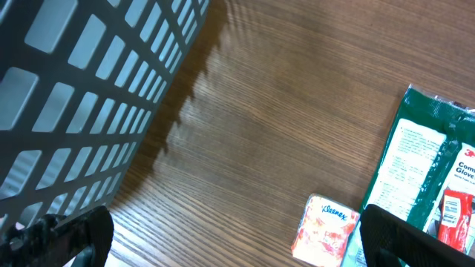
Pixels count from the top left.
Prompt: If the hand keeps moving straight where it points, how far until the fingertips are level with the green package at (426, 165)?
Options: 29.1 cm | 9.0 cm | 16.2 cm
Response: 16.2 cm

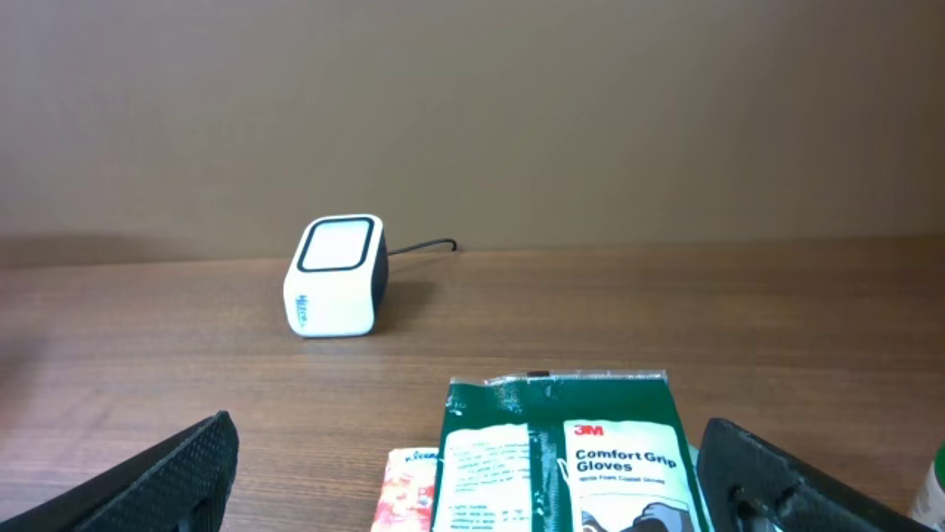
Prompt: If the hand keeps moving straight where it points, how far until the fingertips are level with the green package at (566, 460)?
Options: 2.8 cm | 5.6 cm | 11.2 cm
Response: 11.2 cm

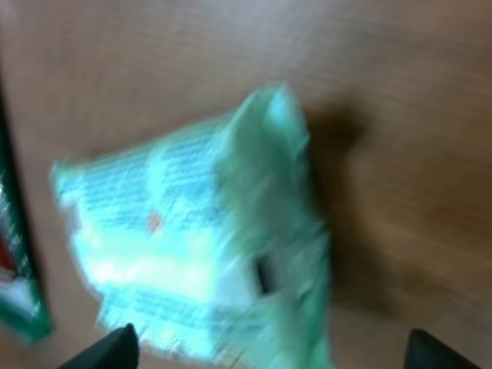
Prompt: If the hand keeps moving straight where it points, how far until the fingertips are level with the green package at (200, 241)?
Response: 1.5 cm.

